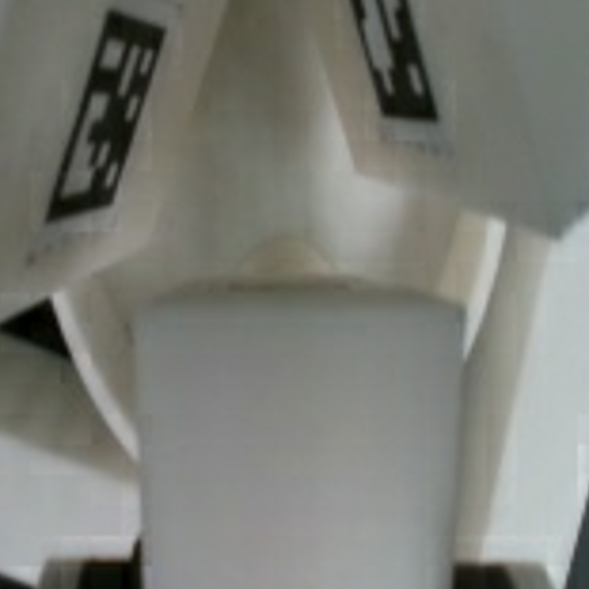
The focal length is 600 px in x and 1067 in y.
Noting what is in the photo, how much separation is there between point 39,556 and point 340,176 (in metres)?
0.088

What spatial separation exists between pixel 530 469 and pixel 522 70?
0.083 metres

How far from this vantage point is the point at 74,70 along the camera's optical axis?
0.266ft

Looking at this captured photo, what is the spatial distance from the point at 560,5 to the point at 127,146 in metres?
0.073

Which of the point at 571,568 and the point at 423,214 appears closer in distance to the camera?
the point at 423,214

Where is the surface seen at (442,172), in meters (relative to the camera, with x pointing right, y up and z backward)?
(0.022, 0.010, -0.093)

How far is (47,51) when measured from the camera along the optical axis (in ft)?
0.242

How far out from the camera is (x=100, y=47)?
0.086 meters

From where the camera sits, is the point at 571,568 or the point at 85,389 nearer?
the point at 85,389

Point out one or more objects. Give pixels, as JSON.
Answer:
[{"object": "plain white leg", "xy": [294, 476]}]

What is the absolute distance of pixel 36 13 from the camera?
6.9 cm

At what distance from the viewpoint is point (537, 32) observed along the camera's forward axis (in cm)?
6.6

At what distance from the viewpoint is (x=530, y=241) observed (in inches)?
5.16

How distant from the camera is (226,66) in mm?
145

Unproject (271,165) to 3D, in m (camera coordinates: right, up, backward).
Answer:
(-0.006, 0.018, -0.149)

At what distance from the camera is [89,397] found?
15.2cm

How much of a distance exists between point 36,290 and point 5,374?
6.5 centimetres

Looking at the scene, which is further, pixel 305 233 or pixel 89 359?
pixel 305 233
